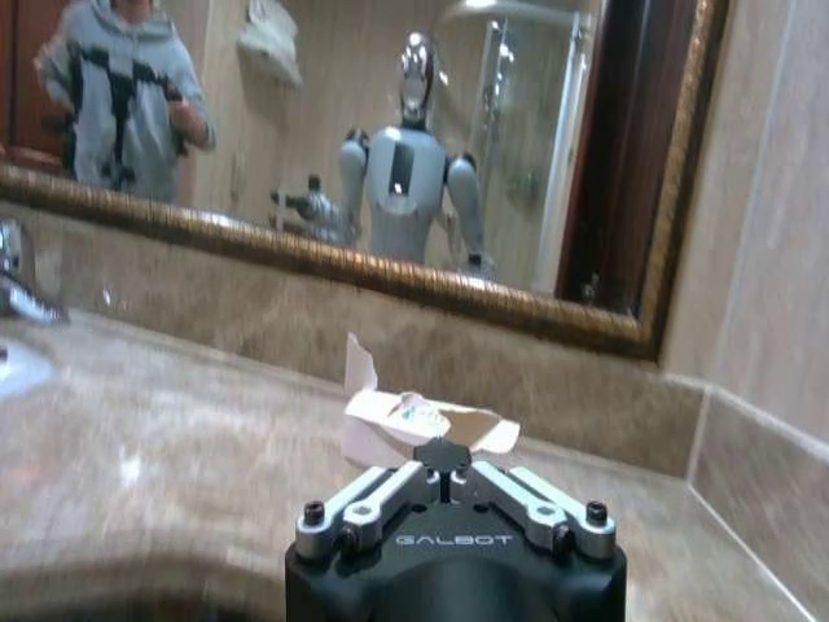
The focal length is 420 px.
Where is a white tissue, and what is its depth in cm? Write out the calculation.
Pixel: (268, 35)
Endpoints: (240, 47), (294, 42)
Size in the image = sqrt((294 - 240)**2 + (47 - 42)**2) = 54 px
Physical size ~ 26.6 cm
Distance = focal length * physical size / size in the image = 420 * 26.6 / 54 = 206.9 cm
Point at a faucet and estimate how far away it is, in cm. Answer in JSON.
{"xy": [21, 298], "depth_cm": 67.9}
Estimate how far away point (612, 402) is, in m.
0.650
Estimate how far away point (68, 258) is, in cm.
78.1
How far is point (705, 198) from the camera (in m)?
0.657
